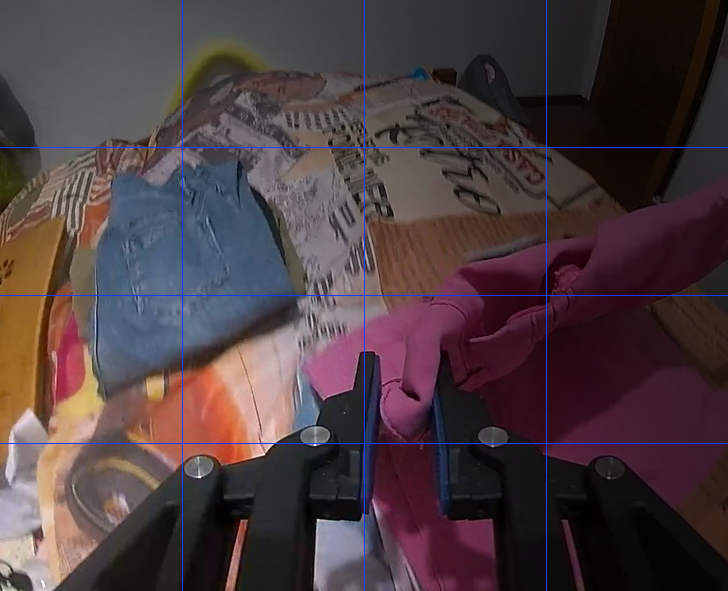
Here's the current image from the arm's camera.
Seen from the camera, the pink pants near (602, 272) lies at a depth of 13.8cm.
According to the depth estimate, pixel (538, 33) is 153.9cm from the camera.
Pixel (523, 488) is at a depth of 6.3cm.
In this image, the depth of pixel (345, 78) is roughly 73.3cm.
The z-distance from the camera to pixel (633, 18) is 126.8cm.
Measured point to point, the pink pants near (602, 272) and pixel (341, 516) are 13.7cm apart.
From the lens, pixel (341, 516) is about 7.1cm away.
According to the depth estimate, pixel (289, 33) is 124.1cm from the camera.
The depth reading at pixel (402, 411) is 11.3cm.
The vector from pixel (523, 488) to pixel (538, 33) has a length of 224.9cm.
